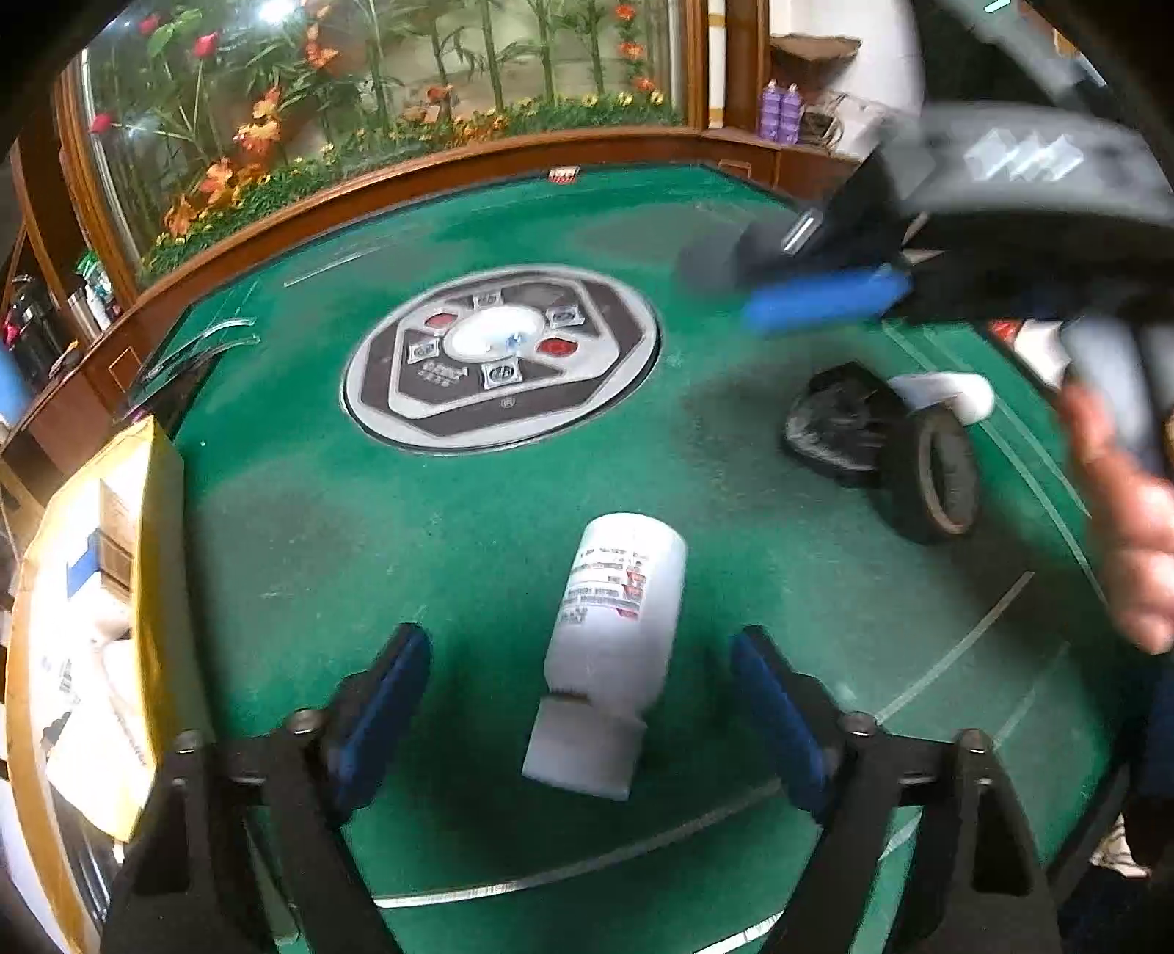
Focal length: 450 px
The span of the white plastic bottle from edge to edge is 0.03 meters.
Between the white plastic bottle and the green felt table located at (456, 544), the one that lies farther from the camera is the green felt table.
